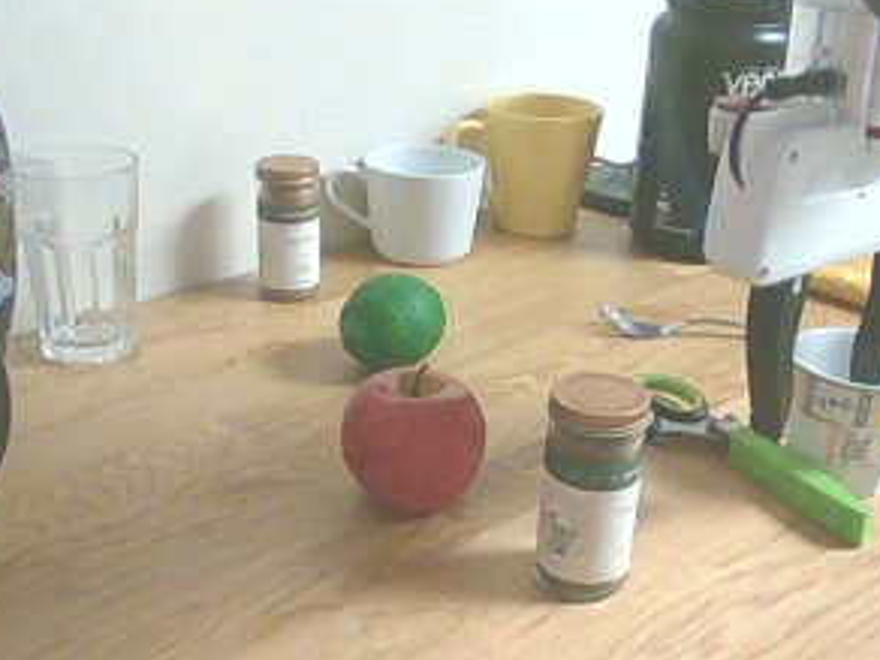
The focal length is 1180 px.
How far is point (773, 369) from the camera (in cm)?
62.3
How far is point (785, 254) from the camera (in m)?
0.570
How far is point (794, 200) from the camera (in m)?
0.561
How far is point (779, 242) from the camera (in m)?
0.564
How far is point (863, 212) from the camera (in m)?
0.598
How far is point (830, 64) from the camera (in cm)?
56.5
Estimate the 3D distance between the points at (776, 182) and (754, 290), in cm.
7.9
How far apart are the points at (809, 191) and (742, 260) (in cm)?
4.7
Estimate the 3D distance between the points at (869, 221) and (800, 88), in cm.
9.0
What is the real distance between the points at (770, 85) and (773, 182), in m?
0.044
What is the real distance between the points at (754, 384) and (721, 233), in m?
0.108
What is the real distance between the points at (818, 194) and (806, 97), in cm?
4.6
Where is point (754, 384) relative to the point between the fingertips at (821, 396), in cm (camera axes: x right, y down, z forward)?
-4.5, -0.8, -2.8
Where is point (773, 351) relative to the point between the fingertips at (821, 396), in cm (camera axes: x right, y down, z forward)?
-4.1, -2.6, -4.9
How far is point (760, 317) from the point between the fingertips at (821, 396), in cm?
8.2
